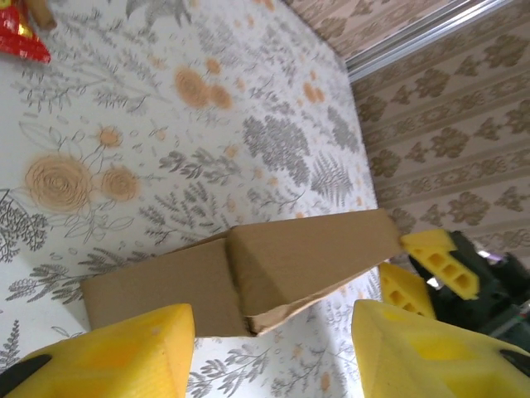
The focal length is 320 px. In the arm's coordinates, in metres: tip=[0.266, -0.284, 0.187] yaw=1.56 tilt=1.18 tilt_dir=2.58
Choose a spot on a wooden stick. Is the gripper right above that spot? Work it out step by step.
Wooden stick: pixel (43, 16)
Going straight down, the gripper lands at: (50, 338)
Gap right in the image ≈ -0.065 m
Gap up in the image ≈ 0.193 m
Image right, in the arm's axes = (cos(yaw), sin(yaw)) = (cos(1.56), sin(1.56)) = (0.011, 1.000)
Image up, in the arm's axes = (-sin(yaw), cos(yaw)) = (-1.000, 0.011)
Move = gap right * image right + gap up * image up = -0.065 * (0.011, 1.000) + 0.193 * (-1.000, 0.011) = (-0.194, -0.063) m
Target = tip + move = (0.266, -0.284) + (-0.194, -0.063) = (0.072, -0.347) m
Distance to move = sqrt((-0.194)^2 + (-0.063)^2) = 0.204 m
Lined up (within 0.02 m)? 0.204 >= 0.02, so no
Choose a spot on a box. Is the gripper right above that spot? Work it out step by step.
Box: pixel (245, 278)
Going straight down, the gripper lands at: (50, 338)
Gap right in the image ≈ 0.016 m
Gap up in the image ≈ 0.018 m
Image right, in the arm's axes = (cos(yaw), sin(yaw)) = (cos(1.56), sin(1.56)) = (0.011, 1.000)
Image up, in the arm's axes = (-sin(yaw), cos(yaw)) = (-1.000, 0.011)
Move = gap right * image right + gap up * image up = 0.016 * (0.011, 1.000) + 0.018 * (-1.000, 0.011) = (-0.018, 0.016) m
Target = tip + move = (0.266, -0.284) + (-0.018, 0.016) = (0.248, -0.268) m
Distance to move = sqrt((-0.018)^2 + 0.016^2) = 0.024 m
Lined up (within 0.02 m)? 0.024 >= 0.02, so no
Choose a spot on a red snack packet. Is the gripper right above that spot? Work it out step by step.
Red snack packet: pixel (19, 41)
Going straight down, the gripper lands at: (50, 338)
Gap right in the image ≈ -0.071 m
Gap up in the image ≈ 0.170 m
Image right, in the arm's axes = (cos(yaw), sin(yaw)) = (cos(1.56), sin(1.56)) = (0.011, 1.000)
Image up, in the arm's axes = (-sin(yaw), cos(yaw)) = (-1.000, 0.011)
Move = gap right * image right + gap up * image up = -0.071 * (0.011, 1.000) + 0.170 * (-1.000, 0.011) = (-0.171, -0.069) m
Target = tip + move = (0.266, -0.284) + (-0.171, -0.069) = (0.095, -0.353) m
Distance to move = sqrt((-0.171)^2 + (-0.069)^2) = 0.184 m
Lined up (within 0.02 m)? 0.184 >= 0.02, so no
